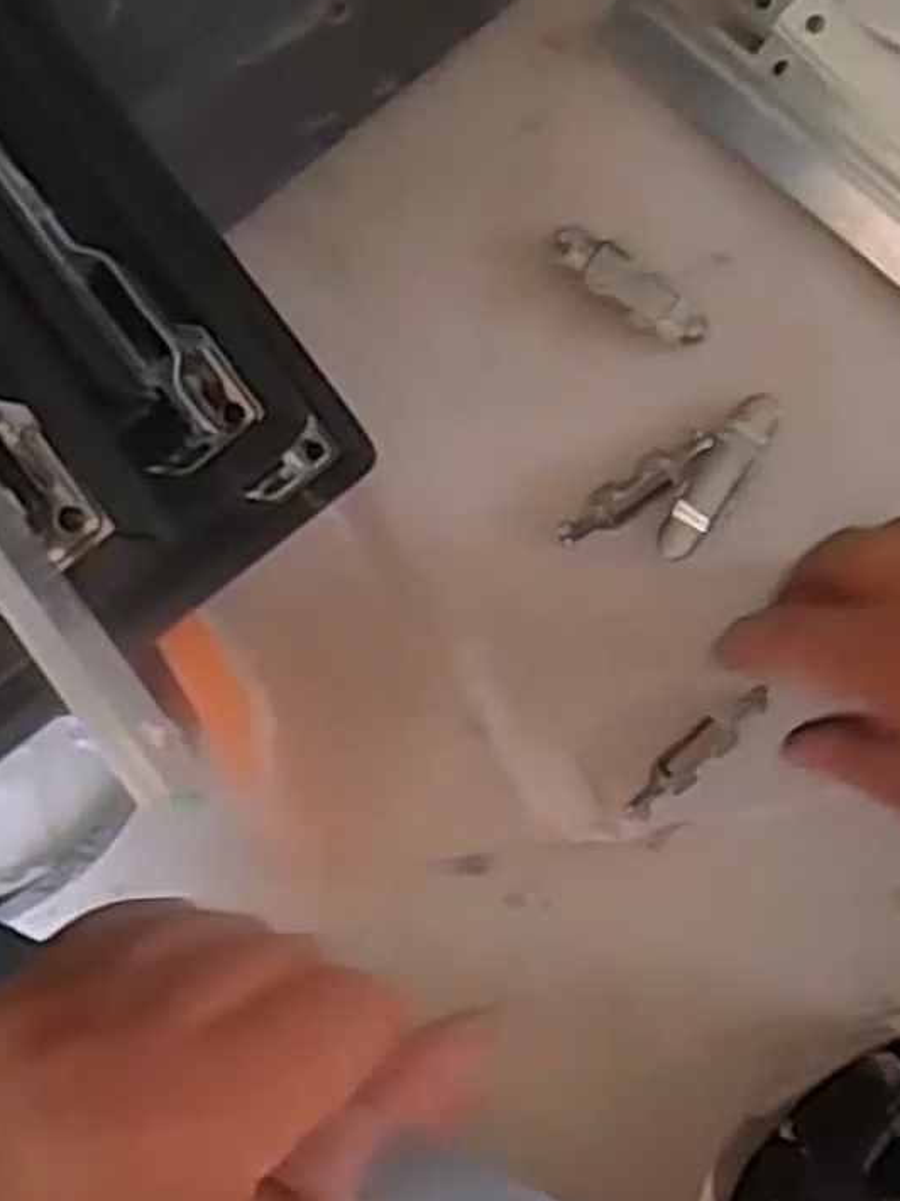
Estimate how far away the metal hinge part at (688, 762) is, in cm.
43.2
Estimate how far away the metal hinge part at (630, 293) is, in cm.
43.5
